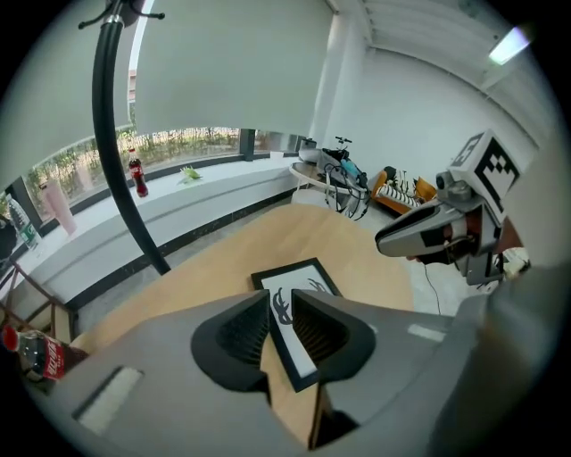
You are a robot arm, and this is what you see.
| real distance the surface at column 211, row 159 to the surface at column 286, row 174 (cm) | 69.6 |
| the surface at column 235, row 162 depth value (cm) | 107.1 |
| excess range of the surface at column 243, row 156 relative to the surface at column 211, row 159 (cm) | 20.5 |
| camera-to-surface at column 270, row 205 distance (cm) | 136.9 |
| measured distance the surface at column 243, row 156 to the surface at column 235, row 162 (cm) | 9.6 |
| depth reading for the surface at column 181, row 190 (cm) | 59.4 |
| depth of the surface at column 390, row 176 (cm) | 176.9 |
